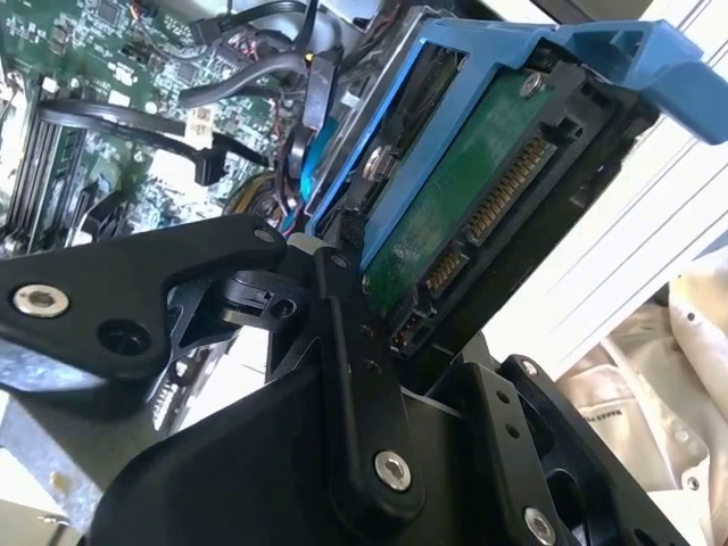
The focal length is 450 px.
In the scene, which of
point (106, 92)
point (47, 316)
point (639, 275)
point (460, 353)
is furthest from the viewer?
point (639, 275)

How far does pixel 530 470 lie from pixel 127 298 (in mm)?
72

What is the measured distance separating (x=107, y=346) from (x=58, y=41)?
13.58 inches

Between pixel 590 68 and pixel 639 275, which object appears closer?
pixel 590 68

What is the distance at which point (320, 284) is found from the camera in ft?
0.328

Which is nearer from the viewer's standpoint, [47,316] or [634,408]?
[47,316]

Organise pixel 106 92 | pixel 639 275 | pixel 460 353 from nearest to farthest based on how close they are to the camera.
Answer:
pixel 460 353
pixel 106 92
pixel 639 275

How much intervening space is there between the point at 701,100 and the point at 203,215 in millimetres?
360

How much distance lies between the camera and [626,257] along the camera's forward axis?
0.432m

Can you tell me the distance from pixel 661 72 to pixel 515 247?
0.125 feet

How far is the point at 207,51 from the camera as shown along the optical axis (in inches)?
12.39

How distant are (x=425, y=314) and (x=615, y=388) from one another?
64.2 cm

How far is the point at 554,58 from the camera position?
9.3 cm

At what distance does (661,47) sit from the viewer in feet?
0.240

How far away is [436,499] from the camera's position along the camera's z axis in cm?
7.1

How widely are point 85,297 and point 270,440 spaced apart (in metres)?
0.035

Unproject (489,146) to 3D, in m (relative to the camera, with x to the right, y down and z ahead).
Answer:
(0.028, -0.028, 0.100)

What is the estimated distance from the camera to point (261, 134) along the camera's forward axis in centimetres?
34.6

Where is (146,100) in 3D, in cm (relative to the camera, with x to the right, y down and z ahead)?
(-16.0, -12.7, 33.0)

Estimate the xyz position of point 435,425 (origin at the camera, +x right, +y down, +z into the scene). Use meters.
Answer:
(0.014, 0.029, 0.086)

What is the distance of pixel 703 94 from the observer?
73mm

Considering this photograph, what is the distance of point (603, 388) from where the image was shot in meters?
0.636

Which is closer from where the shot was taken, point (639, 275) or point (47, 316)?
point (47, 316)
